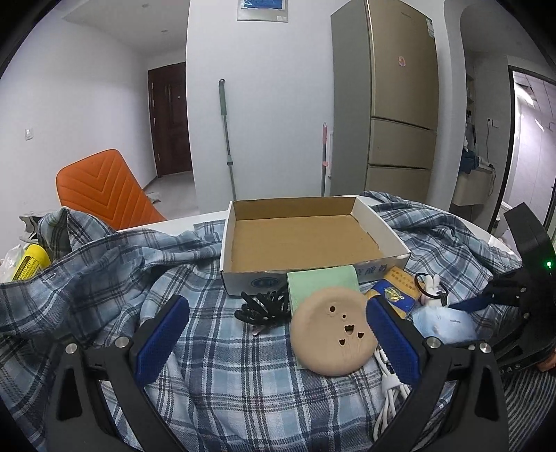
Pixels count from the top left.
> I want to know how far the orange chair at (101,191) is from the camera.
58.7cm
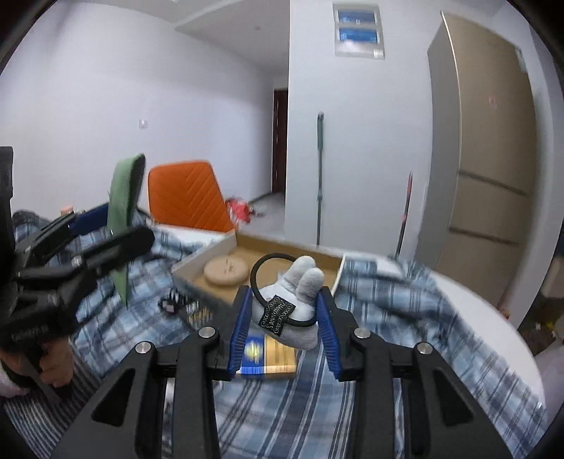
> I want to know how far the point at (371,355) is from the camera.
6.5cm
